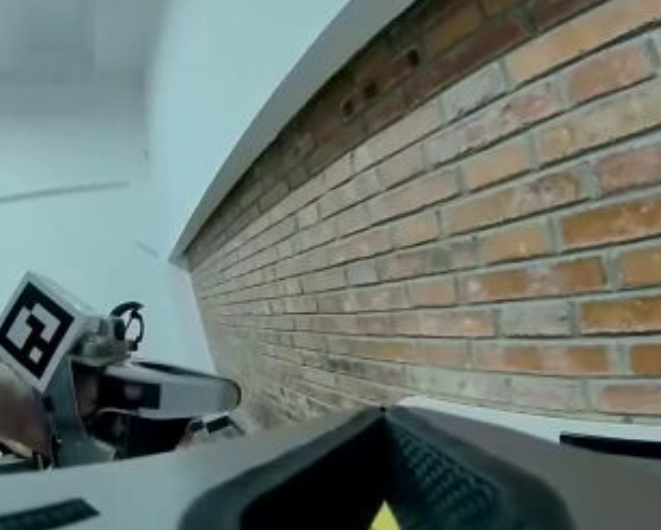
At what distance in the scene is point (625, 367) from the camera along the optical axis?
299 mm

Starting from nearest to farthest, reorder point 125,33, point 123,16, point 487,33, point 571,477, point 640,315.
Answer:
1. point 571,477
2. point 640,315
3. point 487,33
4. point 123,16
5. point 125,33

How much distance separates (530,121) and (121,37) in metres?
2.944

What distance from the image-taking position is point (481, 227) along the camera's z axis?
44.6cm

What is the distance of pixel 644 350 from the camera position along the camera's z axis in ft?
0.908

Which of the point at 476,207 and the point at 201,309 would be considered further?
the point at 201,309

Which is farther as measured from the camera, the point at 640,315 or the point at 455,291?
the point at 455,291

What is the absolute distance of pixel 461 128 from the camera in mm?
435

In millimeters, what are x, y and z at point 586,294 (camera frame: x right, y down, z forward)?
(318, 42, 332)

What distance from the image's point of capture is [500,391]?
1.529ft

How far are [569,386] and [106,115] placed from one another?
332.6 cm

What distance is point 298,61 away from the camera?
52.1 cm

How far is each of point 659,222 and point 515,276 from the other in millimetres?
203

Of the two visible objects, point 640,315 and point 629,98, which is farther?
point 640,315

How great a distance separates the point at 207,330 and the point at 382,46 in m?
2.221

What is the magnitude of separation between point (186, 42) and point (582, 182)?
1.537m

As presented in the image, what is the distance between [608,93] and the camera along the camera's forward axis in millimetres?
259

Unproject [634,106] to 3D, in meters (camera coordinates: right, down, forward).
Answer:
(0.329, -0.174, 0.239)

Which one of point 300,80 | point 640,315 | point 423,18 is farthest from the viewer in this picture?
point 300,80

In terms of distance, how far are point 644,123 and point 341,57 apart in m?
0.494

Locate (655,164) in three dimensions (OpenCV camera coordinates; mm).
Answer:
(346, -106, 236)

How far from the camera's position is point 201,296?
2.290 m

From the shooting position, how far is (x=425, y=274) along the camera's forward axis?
1.833 ft
